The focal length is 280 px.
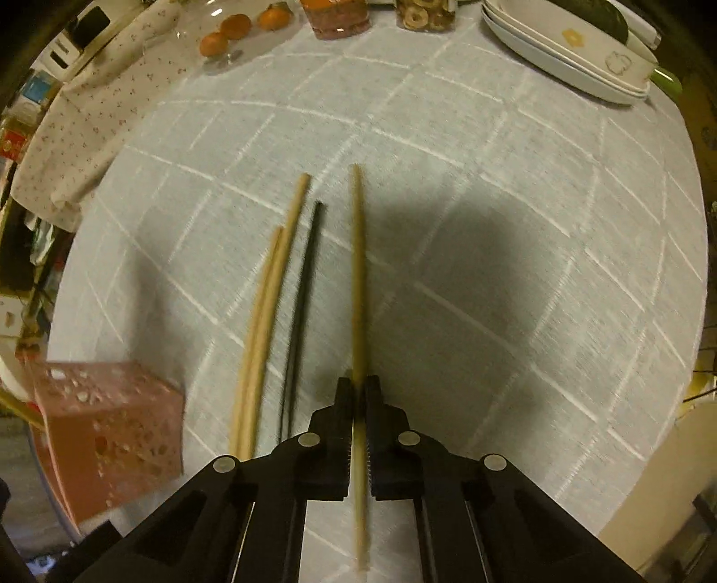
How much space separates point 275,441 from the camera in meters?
0.132

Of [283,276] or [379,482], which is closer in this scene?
[379,482]

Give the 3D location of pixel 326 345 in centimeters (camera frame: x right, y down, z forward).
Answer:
(-1.6, 1.4, 13.2)

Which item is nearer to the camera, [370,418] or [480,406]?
[370,418]

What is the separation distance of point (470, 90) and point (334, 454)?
21.9 centimetres

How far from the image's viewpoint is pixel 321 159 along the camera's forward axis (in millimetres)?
142

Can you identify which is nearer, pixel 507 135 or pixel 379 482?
pixel 379 482

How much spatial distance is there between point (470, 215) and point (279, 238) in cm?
10.0

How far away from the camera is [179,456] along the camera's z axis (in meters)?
0.141

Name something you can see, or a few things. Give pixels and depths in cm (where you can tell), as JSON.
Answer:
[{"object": "holder", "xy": [107, 430]}, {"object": "black chopstick", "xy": [302, 305], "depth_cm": 13.6}]

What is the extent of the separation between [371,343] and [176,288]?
13.3cm

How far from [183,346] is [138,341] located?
0.057 meters

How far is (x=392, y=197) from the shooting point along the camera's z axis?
133 millimetres

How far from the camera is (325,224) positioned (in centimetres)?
13.8

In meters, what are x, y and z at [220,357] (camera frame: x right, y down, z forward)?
(-0.080, 0.024, 0.143)

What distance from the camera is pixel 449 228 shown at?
4.97 inches

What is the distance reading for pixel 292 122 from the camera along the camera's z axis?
0.150m

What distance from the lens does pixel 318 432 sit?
0.088m
